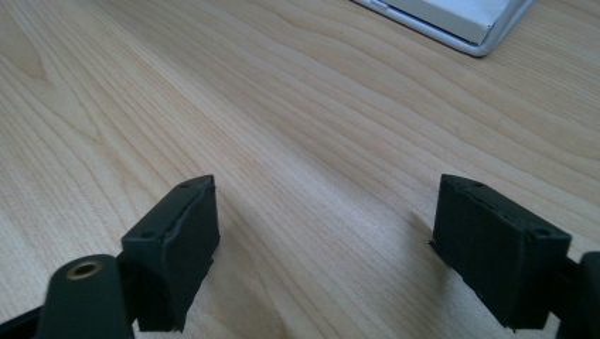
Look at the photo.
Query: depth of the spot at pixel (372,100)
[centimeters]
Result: 14 cm.
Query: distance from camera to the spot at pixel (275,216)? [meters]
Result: 0.11 m.
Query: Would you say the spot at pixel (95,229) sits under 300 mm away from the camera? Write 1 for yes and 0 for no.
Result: 1
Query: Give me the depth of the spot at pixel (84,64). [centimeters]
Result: 15 cm.
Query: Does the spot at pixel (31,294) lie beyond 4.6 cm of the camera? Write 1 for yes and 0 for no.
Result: 1
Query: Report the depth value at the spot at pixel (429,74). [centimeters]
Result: 14 cm.
